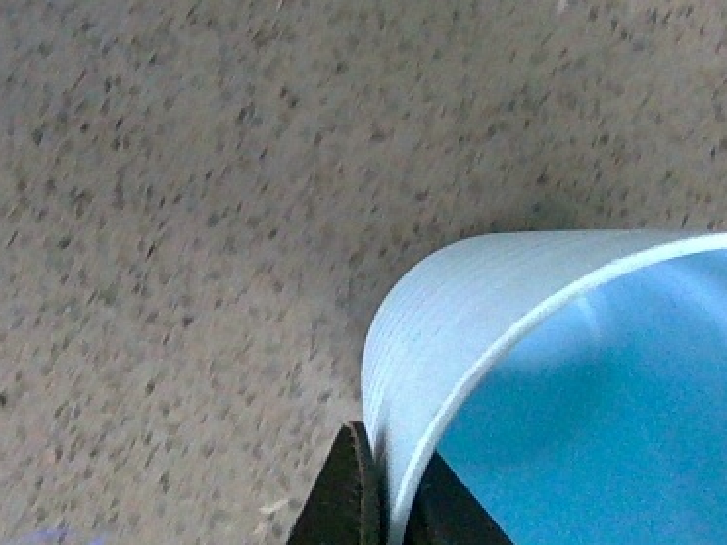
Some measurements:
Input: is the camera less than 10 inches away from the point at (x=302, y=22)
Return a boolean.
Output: true
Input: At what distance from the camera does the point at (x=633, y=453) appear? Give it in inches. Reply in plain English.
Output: It's about 6.1 inches away.
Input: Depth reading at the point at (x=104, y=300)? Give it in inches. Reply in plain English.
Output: 6.3 inches, roughly.
